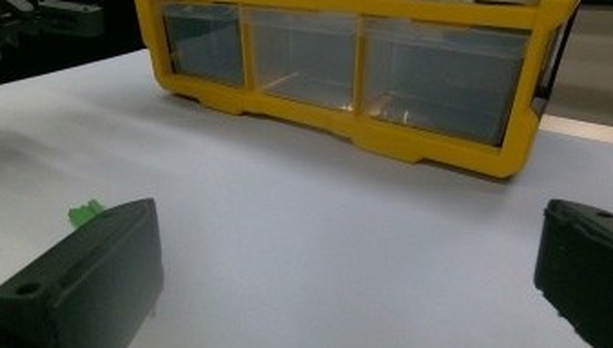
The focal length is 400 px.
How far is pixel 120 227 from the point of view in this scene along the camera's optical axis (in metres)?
0.074

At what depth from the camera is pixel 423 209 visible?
0.260 m

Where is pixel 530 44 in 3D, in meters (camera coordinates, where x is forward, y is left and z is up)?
(0.237, -0.135, 0.078)

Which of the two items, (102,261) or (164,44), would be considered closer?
(102,261)

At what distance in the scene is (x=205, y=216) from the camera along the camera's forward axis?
258 mm

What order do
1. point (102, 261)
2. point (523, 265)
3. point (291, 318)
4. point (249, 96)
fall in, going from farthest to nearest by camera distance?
point (249, 96) > point (523, 265) > point (291, 318) > point (102, 261)

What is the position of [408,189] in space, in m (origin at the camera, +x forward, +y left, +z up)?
(0.281, -0.073, -0.011)

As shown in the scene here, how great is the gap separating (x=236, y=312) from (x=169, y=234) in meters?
0.078

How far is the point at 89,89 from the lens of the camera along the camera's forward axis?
0.481m

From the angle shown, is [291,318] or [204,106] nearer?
[291,318]

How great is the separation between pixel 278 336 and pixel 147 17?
0.373 m

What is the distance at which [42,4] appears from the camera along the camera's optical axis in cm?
27.7

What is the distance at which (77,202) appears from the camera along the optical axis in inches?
10.88

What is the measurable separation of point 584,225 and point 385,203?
189mm

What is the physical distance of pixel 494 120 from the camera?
281 millimetres

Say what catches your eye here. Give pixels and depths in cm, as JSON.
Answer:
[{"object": "organizer", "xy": [356, 69], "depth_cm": 31.7}]

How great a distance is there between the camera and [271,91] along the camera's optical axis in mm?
384

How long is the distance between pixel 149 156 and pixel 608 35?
887mm
